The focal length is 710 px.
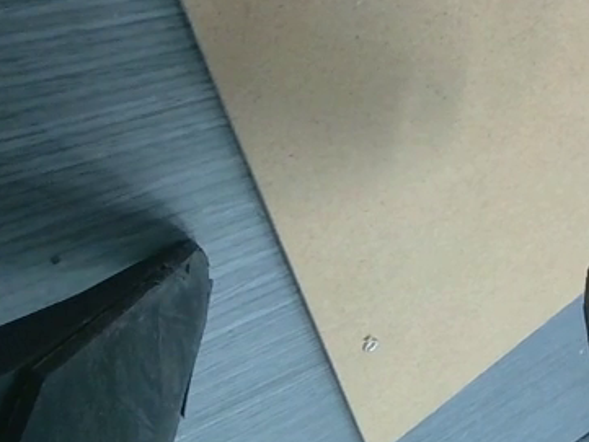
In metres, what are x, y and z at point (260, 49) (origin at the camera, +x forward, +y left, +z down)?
(0.131, 0.006, -0.032)

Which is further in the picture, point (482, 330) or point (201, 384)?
point (482, 330)

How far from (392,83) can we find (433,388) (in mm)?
152

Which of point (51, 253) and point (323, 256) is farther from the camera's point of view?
point (323, 256)

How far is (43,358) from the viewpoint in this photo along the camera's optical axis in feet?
0.302

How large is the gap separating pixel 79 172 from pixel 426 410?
0.625ft

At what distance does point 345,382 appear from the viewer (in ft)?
0.739

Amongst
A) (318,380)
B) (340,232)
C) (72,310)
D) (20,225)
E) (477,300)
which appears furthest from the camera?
(477,300)

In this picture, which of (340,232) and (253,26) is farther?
(340,232)

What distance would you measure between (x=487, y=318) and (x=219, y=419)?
0.107 m

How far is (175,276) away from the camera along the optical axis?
5.40 inches

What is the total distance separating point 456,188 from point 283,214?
56 mm

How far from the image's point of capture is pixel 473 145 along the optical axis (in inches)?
7.19

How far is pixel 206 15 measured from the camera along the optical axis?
121 mm

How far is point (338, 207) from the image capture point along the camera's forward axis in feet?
0.557

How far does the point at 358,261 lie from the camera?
18.8 centimetres

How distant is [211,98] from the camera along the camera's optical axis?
5.24 inches

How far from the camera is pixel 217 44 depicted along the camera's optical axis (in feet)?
0.412

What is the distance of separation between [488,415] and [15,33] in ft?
0.914

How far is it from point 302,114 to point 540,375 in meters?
0.243

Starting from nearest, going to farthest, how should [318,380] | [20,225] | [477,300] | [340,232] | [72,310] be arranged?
[72,310], [20,225], [340,232], [318,380], [477,300]

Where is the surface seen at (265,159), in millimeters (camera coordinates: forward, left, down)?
(148, 5, -13)

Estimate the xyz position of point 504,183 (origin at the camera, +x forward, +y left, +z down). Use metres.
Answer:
(0.202, -0.063, -0.011)
